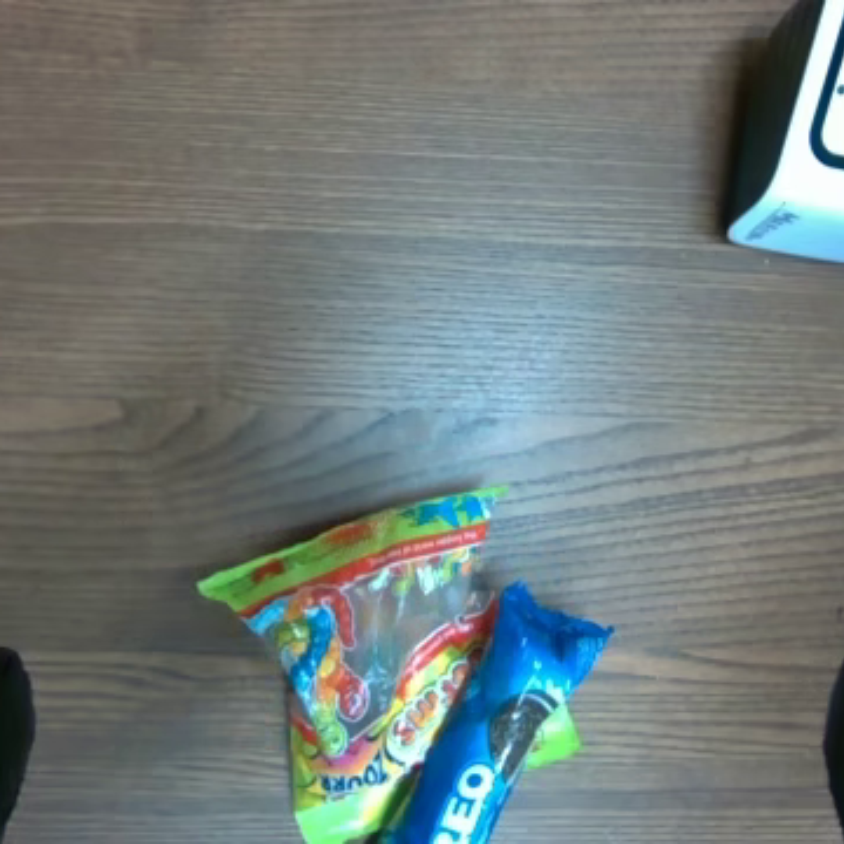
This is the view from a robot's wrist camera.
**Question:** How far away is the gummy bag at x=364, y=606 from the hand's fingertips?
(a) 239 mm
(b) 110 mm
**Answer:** (a)

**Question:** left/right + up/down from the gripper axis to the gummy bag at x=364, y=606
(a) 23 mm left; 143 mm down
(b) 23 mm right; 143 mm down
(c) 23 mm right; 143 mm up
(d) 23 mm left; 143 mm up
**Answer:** (a)

